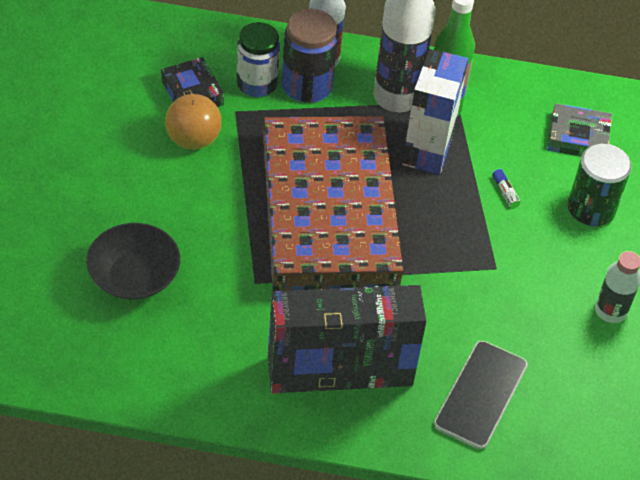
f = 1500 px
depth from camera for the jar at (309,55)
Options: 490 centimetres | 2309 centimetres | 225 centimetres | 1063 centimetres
225 centimetres
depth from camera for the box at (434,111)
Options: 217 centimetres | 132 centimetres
217 centimetres
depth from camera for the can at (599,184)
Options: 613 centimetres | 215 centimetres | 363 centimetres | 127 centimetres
215 centimetres
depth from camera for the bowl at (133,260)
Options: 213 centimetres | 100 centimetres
213 centimetres
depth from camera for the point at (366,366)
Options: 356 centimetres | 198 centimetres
198 centimetres
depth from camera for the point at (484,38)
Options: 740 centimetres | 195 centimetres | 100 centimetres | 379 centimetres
379 centimetres
